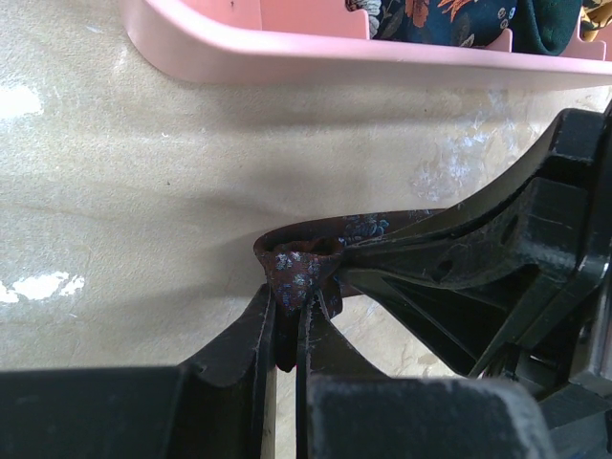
Of the spot at (x=585, y=383) and the spot at (x=380, y=206), the camera is farther from the spot at (x=380, y=206).
The 3D distance between the spot at (x=535, y=68) and the spot at (x=380, y=206) comes to 101 mm.
The distance from the camera to the spot at (x=73, y=324) is 148 mm.
The camera is separated from the spot at (x=177, y=23) by 74 mm.
